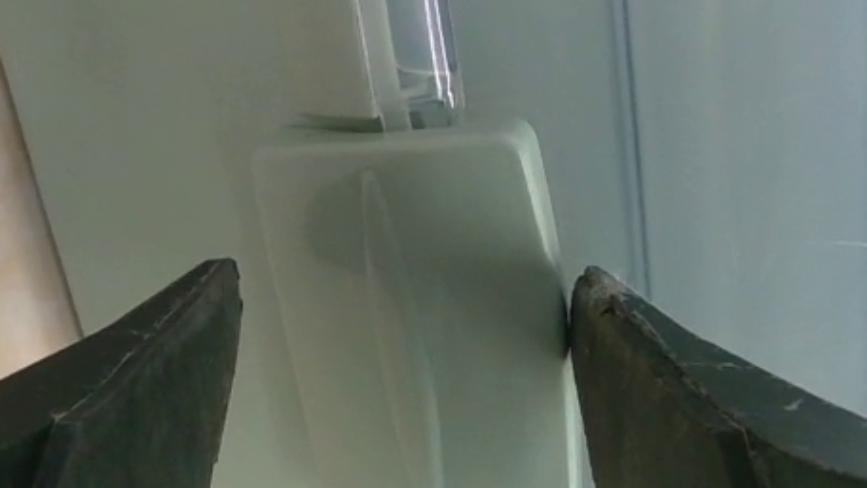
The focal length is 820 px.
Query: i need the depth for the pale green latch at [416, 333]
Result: about 15.5 cm
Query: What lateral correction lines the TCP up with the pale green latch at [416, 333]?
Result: right: 0.3 cm
